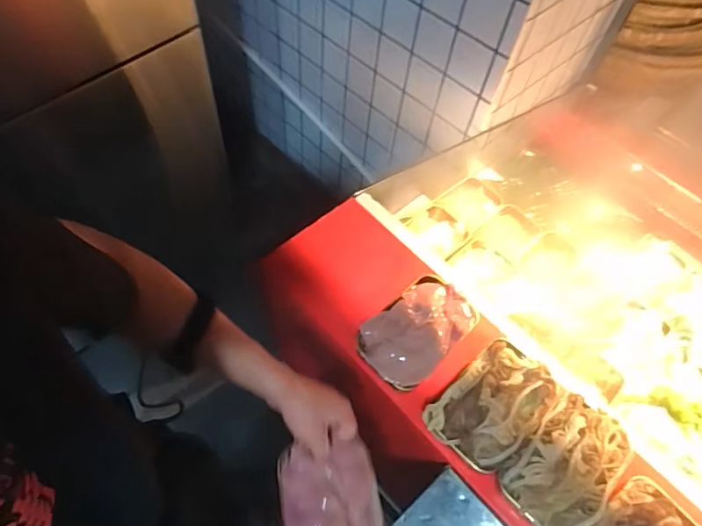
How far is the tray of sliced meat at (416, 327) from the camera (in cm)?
70.9
